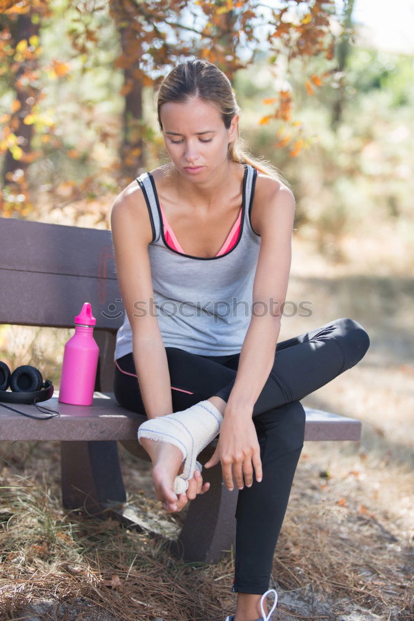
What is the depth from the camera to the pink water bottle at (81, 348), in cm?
416.4
